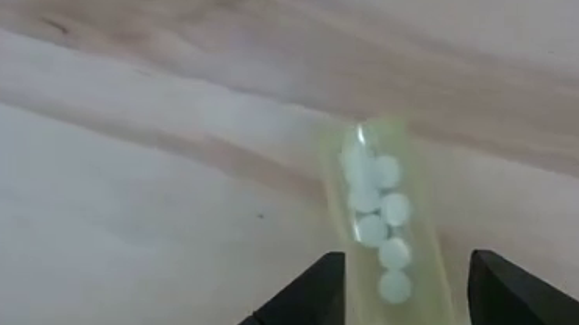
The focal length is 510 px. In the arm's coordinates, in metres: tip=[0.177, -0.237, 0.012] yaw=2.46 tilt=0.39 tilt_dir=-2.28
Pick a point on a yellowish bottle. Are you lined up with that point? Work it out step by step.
Yellowish bottle: pixel (392, 271)
Going straight down, the gripper lands at: (405, 261)
Gap right in the picture: about -0.004 m
Gap up in the picture: about -0.002 m
Picture right, in the arm's axes = (cos(yaw), sin(yaw)) = (cos(2.46), sin(2.46)) = (-0.777, 0.630)
Picture up, in the arm's axes = (-sin(yaw), cos(yaw)) = (-0.630, -0.777)
Move = gap right * picture right + gap up * picture up = -0.004 * (-0.777, 0.630) + (-0.002) * (-0.630, -0.777) = (0.004, -0.001) m
New position = tip + move = (0.177, -0.237) + (0.004, -0.001) = (0.181, -0.238) m
Distance to move = sqrt(0.004^2 + (-0.001)^2) = 0.004 m
Lined up (within 0.02 m)? 0.004 < 0.02, so yes
